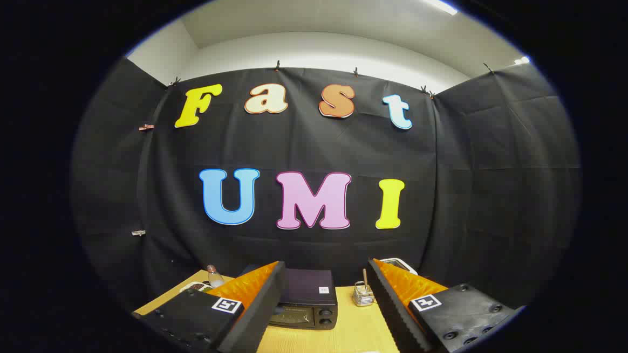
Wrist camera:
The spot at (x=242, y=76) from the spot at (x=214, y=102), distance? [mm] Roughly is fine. 273 millimetres
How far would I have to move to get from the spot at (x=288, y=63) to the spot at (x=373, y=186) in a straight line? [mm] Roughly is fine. 1091 millimetres
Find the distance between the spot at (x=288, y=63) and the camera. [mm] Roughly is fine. 982 millimetres
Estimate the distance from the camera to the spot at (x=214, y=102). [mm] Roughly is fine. 891 millimetres
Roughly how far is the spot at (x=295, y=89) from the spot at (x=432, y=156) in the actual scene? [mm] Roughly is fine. 983 millimetres
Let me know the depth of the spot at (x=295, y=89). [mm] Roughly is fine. 948 millimetres
